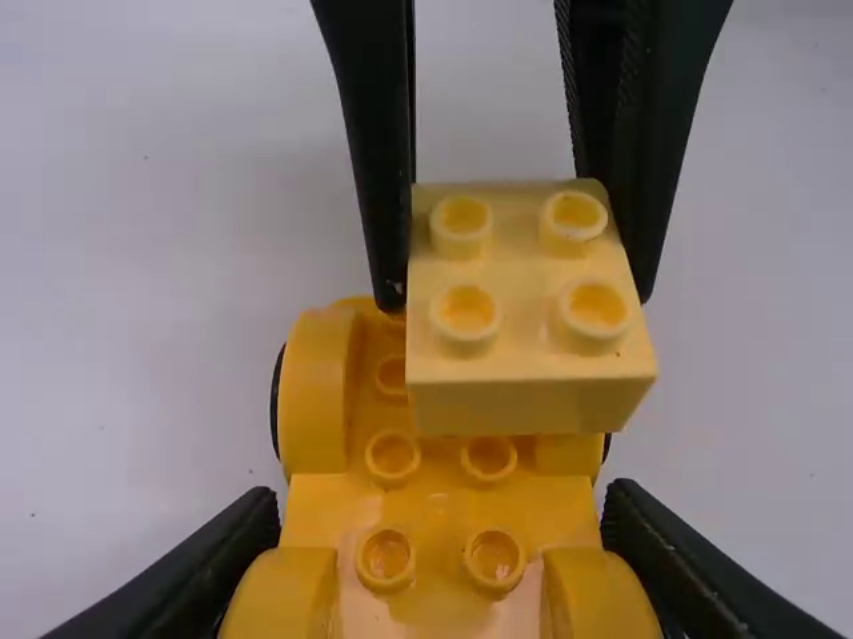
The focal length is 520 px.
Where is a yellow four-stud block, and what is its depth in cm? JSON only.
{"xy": [531, 285], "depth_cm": 7.5}
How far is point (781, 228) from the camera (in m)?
0.165
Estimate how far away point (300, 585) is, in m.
0.071
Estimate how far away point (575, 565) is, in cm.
7.6
